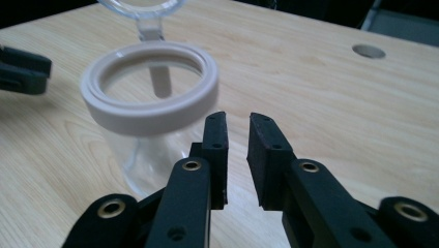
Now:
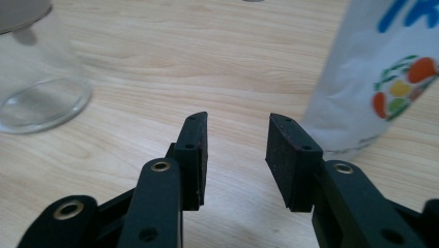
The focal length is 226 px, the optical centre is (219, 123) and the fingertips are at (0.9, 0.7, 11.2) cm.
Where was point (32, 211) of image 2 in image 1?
out of view
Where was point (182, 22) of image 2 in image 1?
[296, 77]
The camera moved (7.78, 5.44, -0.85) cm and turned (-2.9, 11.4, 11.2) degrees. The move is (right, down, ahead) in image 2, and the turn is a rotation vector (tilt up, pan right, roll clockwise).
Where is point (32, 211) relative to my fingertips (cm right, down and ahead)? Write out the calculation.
Match in image 1: out of view, so can't triangulate
Depth by eye: about 13.1 cm
Right of the camera = (x - centre x) * depth / focal length = (32 - 219) * 13.1 / 226 = -10.8 cm
Down from the camera = (y - centre y) * depth / focal length = (211 - 123) * 13.1 / 226 = 5.1 cm
From the fingertips = (right, down, depth) - fingertips = (-10.8, 5.1, 13.1) - (0.9, 0.7, 11.2) = (-11.7, 4.4, 1.9) cm
Between the fingers? no
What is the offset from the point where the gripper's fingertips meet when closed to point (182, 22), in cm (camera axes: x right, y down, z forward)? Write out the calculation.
Match in image 1: (296, 77)
Lens distortion: small
Corrected for the turn = (296, 77) rotated by (2.9, -11.4, -11.2) degrees = (238, 58)
Disparity in x = 238 - 182 = 56 px
Pixels from centre = 238 - 219 = 19 px
Depth = (focal length * move right - pixels from centre * move ahead) / disparity = (226 * 7.78 - 19 * (-0.85)) / 56 = (1758.28 - (-16.15)) / 56 = 1774.43 / 56 = 31.7 cm
Right of the camera: about -5.1 cm
Down from the camera: about -14.4 cm
From the fingertips = (right, down, depth) - fingertips = (-5.1, -14.4, 31.7) - (0.9, 0.7, 11.2) = (-6.0, -15.1, 20.5) cm
Between the fingers? no
